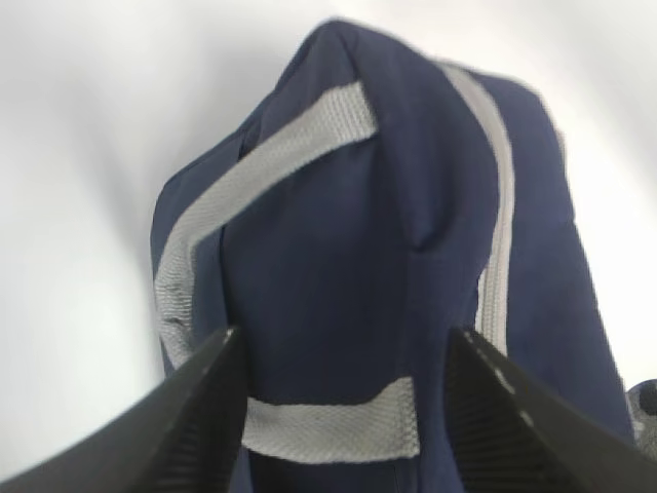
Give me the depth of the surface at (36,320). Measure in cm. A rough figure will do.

Roughly 31 cm.

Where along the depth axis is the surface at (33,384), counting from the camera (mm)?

Maybe 308 mm.

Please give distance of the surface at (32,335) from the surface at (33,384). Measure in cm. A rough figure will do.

About 3 cm.

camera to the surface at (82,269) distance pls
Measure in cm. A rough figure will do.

It's 31 cm away.

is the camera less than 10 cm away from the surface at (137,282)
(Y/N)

N

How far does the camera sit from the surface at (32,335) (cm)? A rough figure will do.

Looks like 31 cm.

